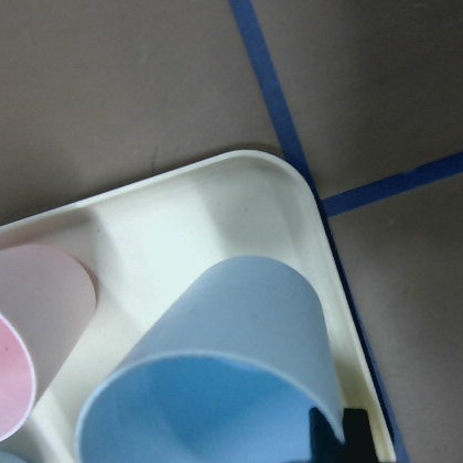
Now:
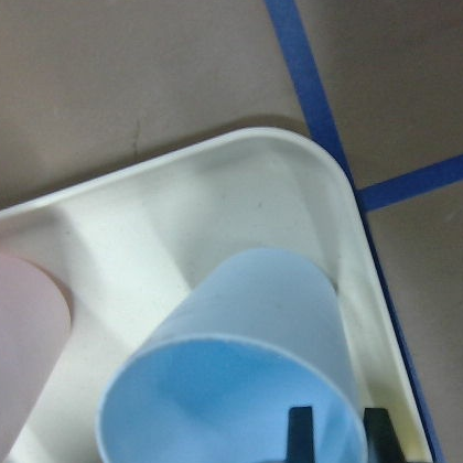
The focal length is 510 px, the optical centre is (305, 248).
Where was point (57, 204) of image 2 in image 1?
[91, 207]
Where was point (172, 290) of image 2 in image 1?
[177, 279]
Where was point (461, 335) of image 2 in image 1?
[406, 320]
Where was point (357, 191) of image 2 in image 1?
[320, 201]
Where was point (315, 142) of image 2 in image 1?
[288, 162]
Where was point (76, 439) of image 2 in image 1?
hidden
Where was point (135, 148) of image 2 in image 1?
[152, 166]
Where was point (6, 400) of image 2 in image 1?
[50, 342]
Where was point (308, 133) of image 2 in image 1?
[282, 156]
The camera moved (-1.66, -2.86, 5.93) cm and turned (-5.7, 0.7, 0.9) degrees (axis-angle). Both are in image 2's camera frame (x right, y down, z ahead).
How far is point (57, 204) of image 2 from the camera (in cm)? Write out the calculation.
In image 1: (91, 207)
Lens distortion: small
Corrected for the turn = (91, 207) rotated by (5.7, -0.7, -0.9) degrees = (80, 158)
Disparity in y = 158 − 204 = -46 px
Pixels from centre = 158 − 248 = -90 px
Depth = (focal length × move down − pixels from centre × move ahead) ÷ disparity = (510 × (-2.86) − (-90) × 5.93) ÷ (-46) = (-1458.6 − (-533.7)) ÷ (-46) = -924.9 ÷ (-46) = 20.1 cm
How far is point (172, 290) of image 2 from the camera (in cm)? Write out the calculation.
In image 1: (177, 279)
Lens distortion: small
Corrected for the turn = (177, 279) rotated by (5.7, -0.7, -0.9) degrees = (171, 230)
Disparity in y = 230 − 290 = -60 px
Pixels from centre = 230 − 248 = -18 px
Depth = (focal length × move down − pixels from centre × move ahead) ÷ disparity = (510 × (-2.86) − (-18) × 5.93) ÷ (-60) = (-1458.6 − (-106.74)) ÷ (-60) = -1351.86 ÷ (-60) = 22.5 cm
